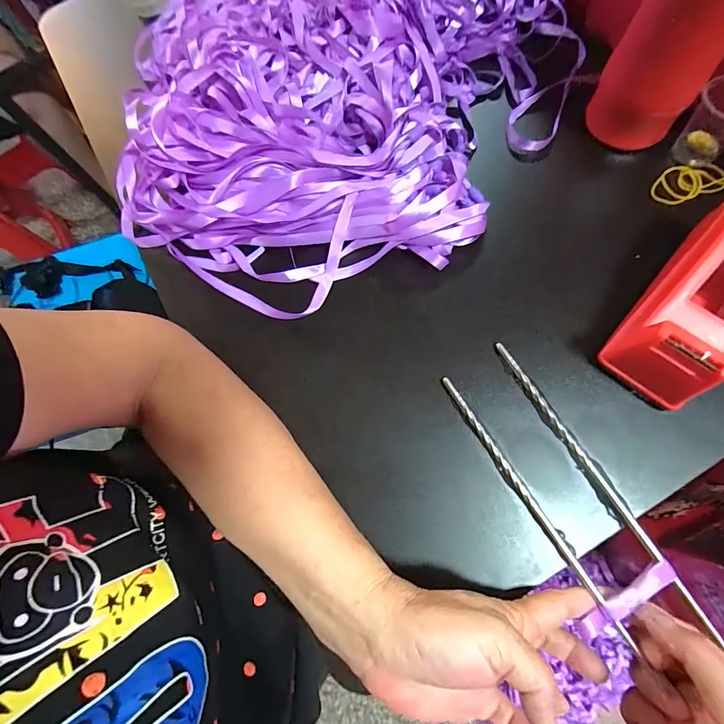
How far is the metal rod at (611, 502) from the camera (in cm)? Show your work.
Edges: (499, 344), (721, 647)
True span: about 25.8 cm
Span in pixels = sqrt((721 - 499)^2 + (647 - 344)^2) = 376 px
Focal length: about 400 px
Distance from the camera = focal length * true span / span in pixels = 400 * 25.8 / 376 = 27.4 cm
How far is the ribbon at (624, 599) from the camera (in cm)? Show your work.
Edges: (579, 637), (671, 566)
True span: about 7.2 cm
Span in pixels = sqrt((671 - 579)^2 + (637 - 566)^2) = 116 px
Distance from the camera = focal length * true span / span in pixels = 400 * 7.2 / 116 = 24.8 cm
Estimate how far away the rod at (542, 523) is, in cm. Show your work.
Edges: (440, 378), (642, 658)
True span: about 23.6 cm
Span in pixels = sqrt((642 - 440)^2 + (658 - 378)^2) = 345 px
Distance from the camera = focal length * true span / span in pixels = 400 * 23.6 / 345 = 27.4 cm
